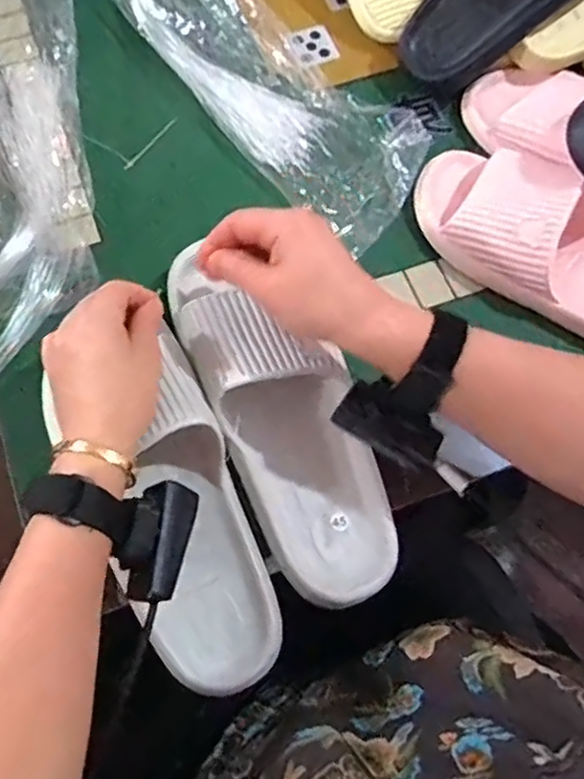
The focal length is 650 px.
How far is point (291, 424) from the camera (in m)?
0.44
